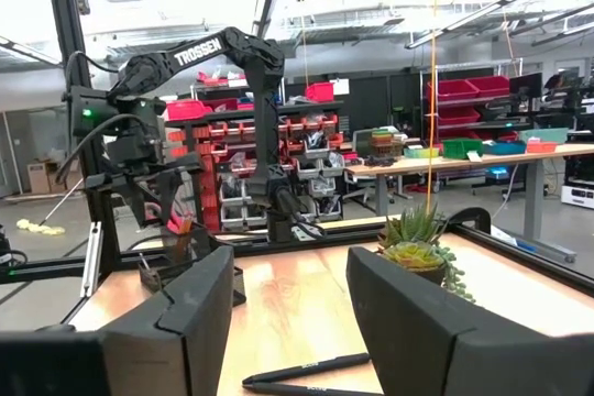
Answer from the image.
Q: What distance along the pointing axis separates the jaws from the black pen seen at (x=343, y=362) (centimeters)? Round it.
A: 20
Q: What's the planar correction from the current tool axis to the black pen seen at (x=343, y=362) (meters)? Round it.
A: right 0.08, down 0.24
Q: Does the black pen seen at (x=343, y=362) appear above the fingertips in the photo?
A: no
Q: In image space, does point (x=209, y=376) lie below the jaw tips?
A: yes
